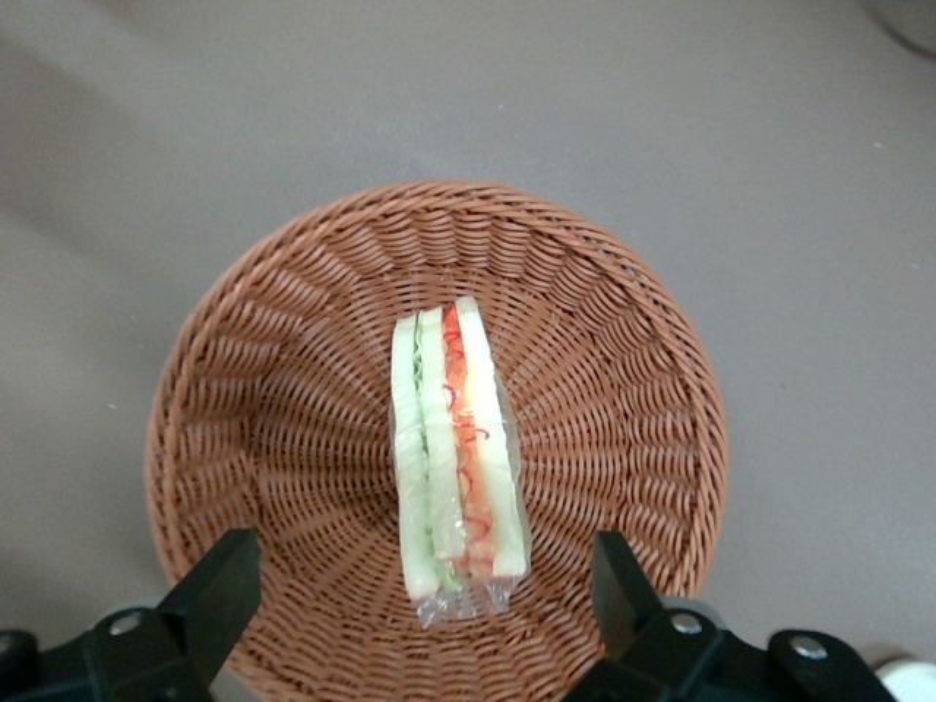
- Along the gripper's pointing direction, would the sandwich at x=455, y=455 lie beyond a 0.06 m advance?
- yes
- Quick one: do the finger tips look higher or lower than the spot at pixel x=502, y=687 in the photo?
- higher
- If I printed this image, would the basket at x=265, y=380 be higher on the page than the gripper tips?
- yes
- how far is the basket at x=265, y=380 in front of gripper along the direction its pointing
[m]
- 0.162 m
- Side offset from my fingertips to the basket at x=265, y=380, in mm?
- left by 104 mm
